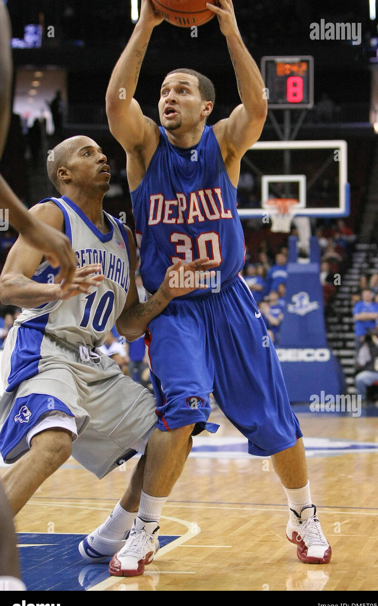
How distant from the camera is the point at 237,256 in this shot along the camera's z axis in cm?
390

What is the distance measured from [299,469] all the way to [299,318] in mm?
8723

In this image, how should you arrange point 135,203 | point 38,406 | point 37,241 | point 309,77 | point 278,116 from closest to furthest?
point 37,241 < point 38,406 < point 135,203 < point 309,77 < point 278,116

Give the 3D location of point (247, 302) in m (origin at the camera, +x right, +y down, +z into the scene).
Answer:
(0.30, -0.01, 3.96)

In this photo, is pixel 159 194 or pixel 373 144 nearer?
pixel 159 194

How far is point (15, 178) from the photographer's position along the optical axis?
75.7 feet

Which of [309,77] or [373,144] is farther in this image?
[373,144]

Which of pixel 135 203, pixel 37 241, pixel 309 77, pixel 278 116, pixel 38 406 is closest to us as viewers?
pixel 37 241

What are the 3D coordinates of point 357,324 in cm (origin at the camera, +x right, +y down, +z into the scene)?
(300, 38, 1354)

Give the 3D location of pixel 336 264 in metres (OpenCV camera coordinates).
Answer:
(3.24, -0.84, 16.74)

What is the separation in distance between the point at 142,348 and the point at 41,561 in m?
8.97

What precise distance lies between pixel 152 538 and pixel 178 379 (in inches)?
31.2

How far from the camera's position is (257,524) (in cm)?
473

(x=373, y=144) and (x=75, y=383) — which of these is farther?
(x=373, y=144)

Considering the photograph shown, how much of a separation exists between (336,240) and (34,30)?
34.9 ft

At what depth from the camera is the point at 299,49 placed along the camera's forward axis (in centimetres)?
2099

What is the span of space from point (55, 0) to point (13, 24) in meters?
1.68

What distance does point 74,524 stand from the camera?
479 cm

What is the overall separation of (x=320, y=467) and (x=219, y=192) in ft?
12.7

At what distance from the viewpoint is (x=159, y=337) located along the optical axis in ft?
12.3

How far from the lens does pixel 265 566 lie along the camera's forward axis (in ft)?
12.3

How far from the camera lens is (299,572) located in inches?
141

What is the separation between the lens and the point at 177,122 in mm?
3841
